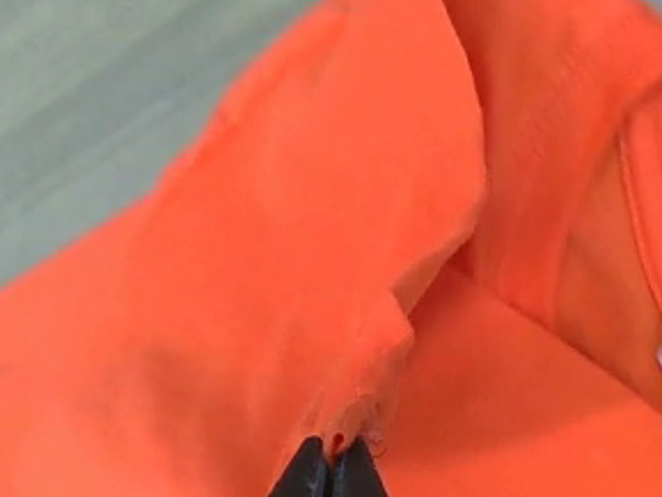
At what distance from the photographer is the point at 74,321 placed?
315mm

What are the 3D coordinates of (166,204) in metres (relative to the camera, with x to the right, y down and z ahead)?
(-0.054, -0.014, 0.304)

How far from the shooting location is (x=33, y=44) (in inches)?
12.81

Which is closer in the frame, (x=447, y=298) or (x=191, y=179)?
(x=447, y=298)

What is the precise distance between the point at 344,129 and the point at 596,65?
75 millimetres

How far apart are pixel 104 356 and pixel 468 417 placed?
12.2 cm

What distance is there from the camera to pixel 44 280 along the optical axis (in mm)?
322

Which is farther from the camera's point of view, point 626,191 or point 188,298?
point 188,298

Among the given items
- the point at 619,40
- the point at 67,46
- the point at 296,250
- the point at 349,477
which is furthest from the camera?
the point at 67,46

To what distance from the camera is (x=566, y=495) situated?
0.878 ft

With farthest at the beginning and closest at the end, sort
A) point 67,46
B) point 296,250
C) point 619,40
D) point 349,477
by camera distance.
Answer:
1. point 67,46
2. point 296,250
3. point 619,40
4. point 349,477

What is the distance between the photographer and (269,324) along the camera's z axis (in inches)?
11.02

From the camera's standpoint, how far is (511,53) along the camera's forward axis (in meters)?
0.269

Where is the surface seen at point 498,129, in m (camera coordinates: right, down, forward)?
(0.050, -0.035, 0.268)

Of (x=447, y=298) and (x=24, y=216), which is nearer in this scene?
(x=447, y=298)

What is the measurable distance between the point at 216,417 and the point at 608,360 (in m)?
0.122

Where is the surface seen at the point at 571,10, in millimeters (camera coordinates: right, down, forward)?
(70, -68, 265)

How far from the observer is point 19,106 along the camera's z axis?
1.074 ft

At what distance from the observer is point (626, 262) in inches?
10.56

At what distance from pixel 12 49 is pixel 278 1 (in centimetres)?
9.9

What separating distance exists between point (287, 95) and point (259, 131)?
0.57 inches

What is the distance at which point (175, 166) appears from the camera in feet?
1.007
